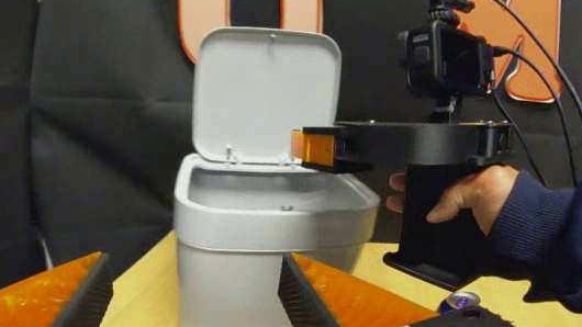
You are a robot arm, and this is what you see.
Between the spot at pixel (x=194, y=215) and the spot at pixel (x=179, y=151), how far is it in metres? Answer: Approx. 0.450 m.
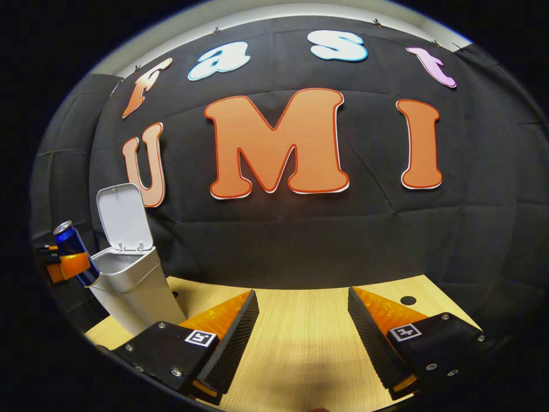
Between the spot at pixel (x=429, y=119) and the spot at pixel (x=251, y=75), how far is it in metres? Answer: Approx. 0.557 m.
